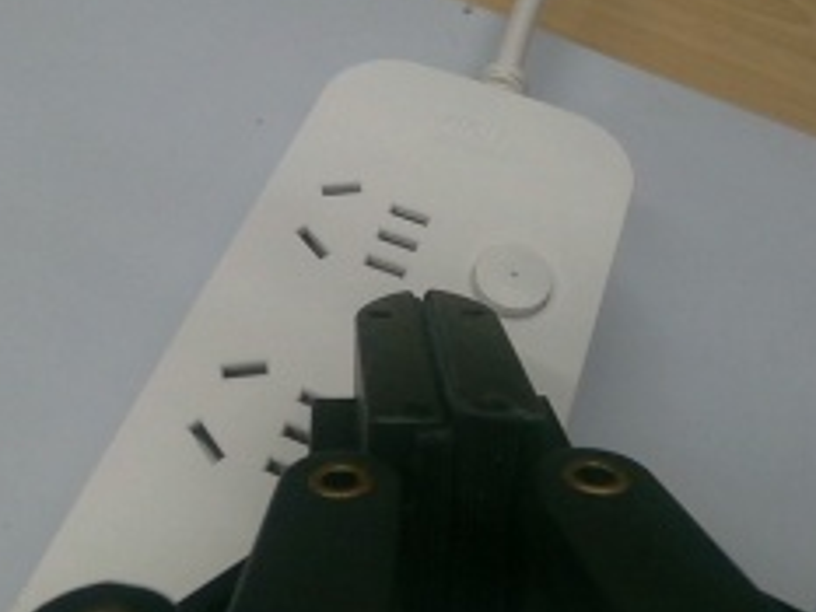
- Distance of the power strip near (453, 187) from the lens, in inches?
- 5.7 in, roughly.
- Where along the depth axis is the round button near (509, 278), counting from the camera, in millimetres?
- Around 134 mm.
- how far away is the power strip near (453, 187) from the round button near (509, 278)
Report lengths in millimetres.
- Estimated: 22 mm.
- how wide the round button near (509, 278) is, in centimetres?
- 1.4 cm, roughly.
